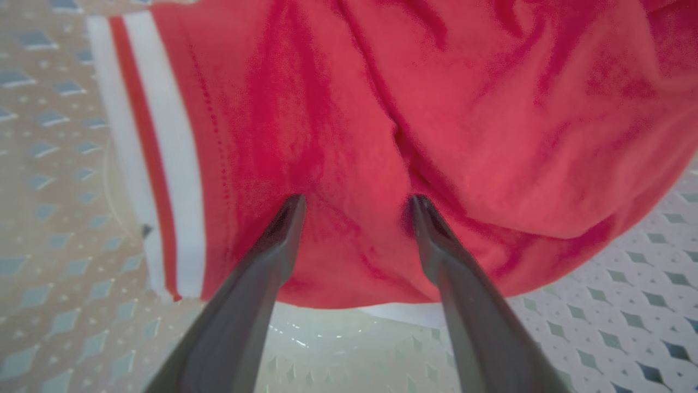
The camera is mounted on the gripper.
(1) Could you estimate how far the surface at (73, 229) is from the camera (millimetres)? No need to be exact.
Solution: It's roughly 89 millimeters from the lens.
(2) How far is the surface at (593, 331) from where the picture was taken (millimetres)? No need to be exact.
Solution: Close to 97 millimeters.
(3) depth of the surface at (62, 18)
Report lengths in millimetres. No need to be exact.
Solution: Somewhere near 68 millimeters.
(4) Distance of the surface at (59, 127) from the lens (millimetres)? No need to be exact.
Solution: That's 83 millimeters.
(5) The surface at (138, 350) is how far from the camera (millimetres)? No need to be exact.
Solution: That's 90 millimeters.
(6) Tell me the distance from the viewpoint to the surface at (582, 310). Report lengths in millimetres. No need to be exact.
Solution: 104 millimeters or so.
